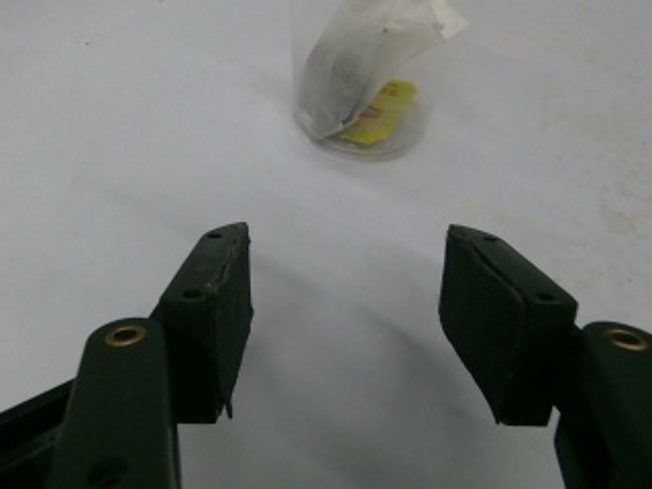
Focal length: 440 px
The yellow tag at (379, 111) lies at roughly 5.9 inches from the camera.
In camera coordinates, the tea bag at (359, 56) has a depth of 5.2 inches.
The distance between the lens and pixel (255, 451) is 3.9 inches.
In this photo, of the white table at (33, 184) and pixel (255, 416), the more distant one is the white table at (33, 184).
In the depth comparison of pixel (386, 216) and pixel (455, 251), the closer one is pixel (455, 251).
Depth comparison of pixel (104, 351) and pixel (318, 276): the farther is pixel (318, 276).
